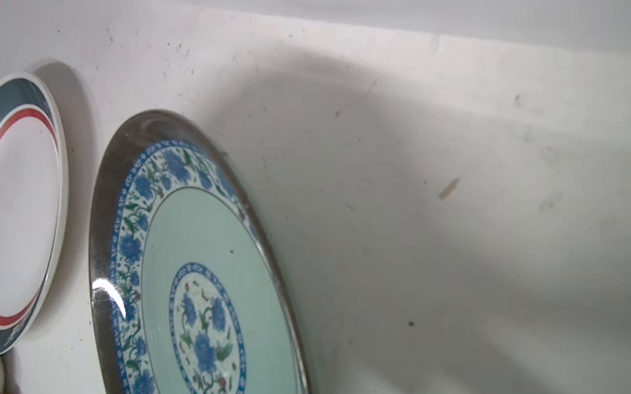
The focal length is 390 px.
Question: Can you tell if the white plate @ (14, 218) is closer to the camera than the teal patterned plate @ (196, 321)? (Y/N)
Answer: N.

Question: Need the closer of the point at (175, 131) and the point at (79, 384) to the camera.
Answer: point at (175, 131)

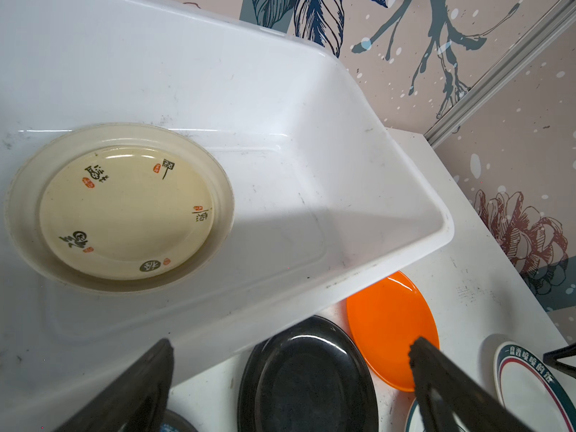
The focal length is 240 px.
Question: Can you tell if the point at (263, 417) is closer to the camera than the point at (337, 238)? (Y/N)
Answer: Y.

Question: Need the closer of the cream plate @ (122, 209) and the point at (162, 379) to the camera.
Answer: point at (162, 379)

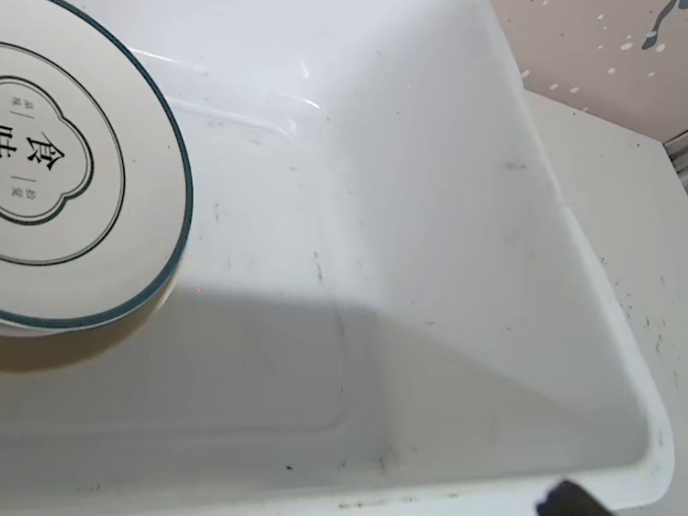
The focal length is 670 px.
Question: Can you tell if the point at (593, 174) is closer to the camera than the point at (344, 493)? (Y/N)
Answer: N.

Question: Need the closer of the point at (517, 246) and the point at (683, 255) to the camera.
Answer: point at (517, 246)

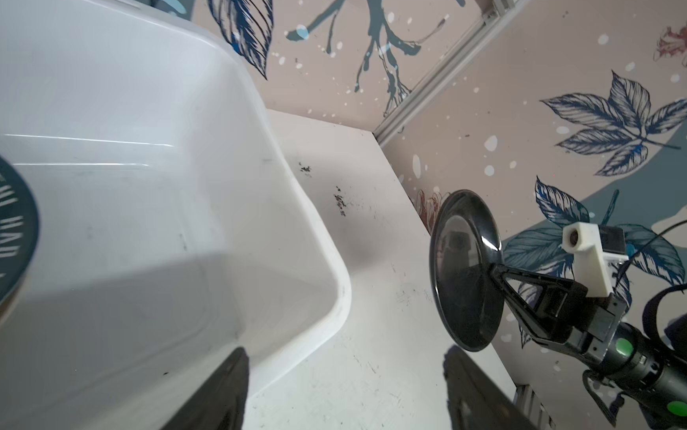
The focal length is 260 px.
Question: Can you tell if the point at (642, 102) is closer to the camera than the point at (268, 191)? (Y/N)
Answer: N.

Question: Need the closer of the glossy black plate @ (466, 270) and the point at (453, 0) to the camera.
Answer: glossy black plate @ (466, 270)

